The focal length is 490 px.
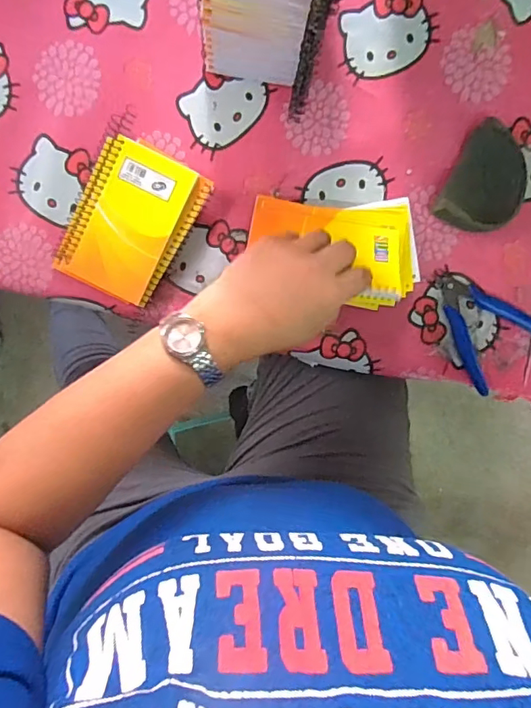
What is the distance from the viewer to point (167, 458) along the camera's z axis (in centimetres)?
62.7

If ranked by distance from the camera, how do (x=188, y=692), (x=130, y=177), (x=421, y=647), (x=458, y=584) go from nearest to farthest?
(x=188, y=692) < (x=421, y=647) < (x=458, y=584) < (x=130, y=177)

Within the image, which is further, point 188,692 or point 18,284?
point 18,284

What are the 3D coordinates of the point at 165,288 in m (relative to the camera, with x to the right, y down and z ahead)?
(-0.099, -0.062, 0.474)

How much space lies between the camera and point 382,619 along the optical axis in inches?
9.37

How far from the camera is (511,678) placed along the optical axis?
21.9 centimetres

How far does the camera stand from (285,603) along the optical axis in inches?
9.36

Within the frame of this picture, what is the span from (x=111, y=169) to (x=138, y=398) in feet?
0.794

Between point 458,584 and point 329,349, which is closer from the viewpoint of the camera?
point 458,584

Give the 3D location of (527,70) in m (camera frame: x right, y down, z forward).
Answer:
(0.238, -0.258, 0.496)

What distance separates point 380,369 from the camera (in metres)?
0.493

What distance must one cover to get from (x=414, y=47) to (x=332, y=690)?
1.718ft

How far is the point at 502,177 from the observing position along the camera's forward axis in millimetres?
473

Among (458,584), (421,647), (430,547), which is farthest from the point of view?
(430,547)

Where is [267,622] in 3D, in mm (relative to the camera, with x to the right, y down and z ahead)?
(1, 130, 228)

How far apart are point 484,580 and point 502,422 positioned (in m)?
1.074

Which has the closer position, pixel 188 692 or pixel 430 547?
pixel 188 692

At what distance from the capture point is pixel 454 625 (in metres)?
0.238

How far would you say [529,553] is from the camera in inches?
49.09

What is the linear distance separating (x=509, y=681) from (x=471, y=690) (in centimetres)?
1.8

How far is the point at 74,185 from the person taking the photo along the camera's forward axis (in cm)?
46.8

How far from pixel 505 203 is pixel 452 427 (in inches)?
33.20
